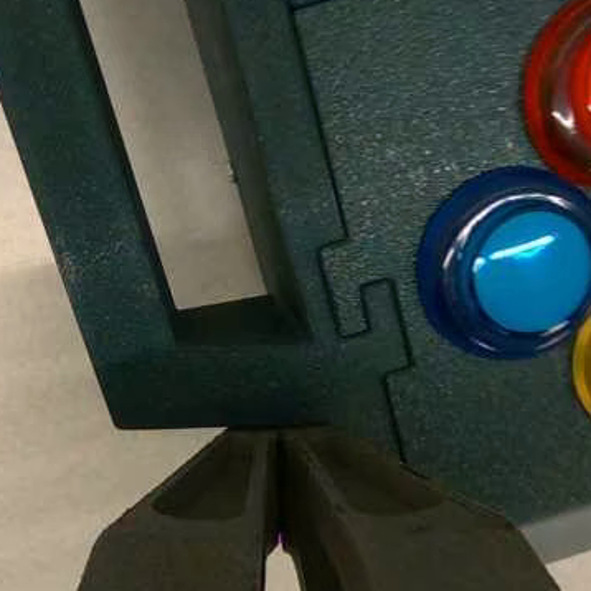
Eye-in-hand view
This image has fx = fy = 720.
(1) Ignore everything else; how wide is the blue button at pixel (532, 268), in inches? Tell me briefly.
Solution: The blue button at pixel (532, 268) is roughly 0.8 in across.
